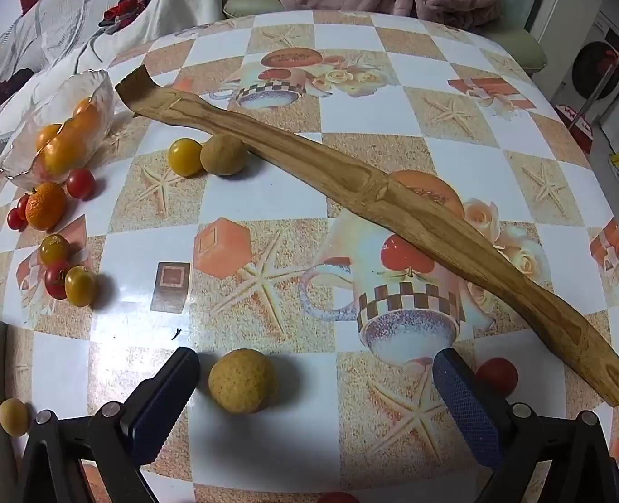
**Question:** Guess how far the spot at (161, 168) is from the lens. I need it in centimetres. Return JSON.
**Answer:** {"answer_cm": 15.7}

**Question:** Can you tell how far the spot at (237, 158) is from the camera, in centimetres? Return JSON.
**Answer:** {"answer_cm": 13.8}

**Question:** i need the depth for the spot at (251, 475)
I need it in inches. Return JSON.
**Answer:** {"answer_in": 3.5}

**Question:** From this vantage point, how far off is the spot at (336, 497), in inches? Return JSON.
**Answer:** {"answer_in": 3.1}

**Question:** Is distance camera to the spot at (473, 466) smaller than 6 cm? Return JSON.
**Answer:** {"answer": false}

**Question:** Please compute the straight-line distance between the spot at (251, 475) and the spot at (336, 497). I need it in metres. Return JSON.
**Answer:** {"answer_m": 0.037}

